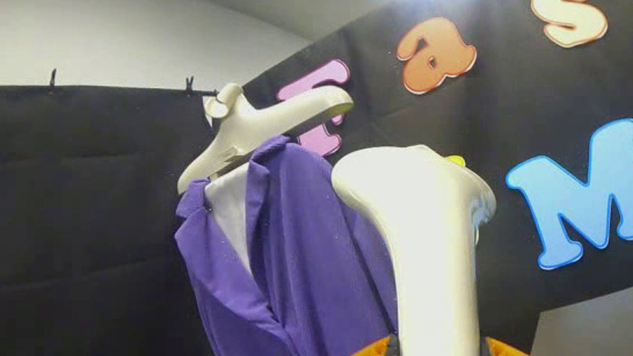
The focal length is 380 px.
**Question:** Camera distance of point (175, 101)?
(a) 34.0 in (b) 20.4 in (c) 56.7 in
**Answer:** (c)

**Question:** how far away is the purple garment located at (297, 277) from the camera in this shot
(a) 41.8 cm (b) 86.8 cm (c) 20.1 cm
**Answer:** (a)

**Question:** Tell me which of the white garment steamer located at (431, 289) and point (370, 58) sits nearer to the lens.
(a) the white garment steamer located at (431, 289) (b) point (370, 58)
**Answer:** (a)

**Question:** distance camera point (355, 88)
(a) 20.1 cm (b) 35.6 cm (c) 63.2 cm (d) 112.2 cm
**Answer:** (d)

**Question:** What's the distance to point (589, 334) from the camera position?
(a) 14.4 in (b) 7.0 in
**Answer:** (a)

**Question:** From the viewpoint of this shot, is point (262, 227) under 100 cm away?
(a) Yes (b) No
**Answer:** (a)

